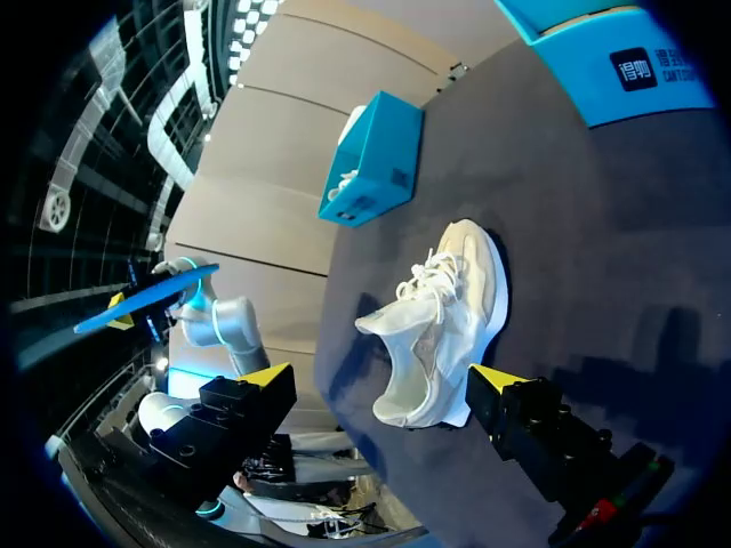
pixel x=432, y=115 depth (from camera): 50.7 centimeters
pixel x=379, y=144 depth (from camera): 48.6 centimeters
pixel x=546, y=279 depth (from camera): 22.8 centimeters
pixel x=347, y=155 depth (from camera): 83.1 centimeters
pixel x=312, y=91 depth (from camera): 153.1 centimeters
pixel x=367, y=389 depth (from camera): 53.7 centimeters
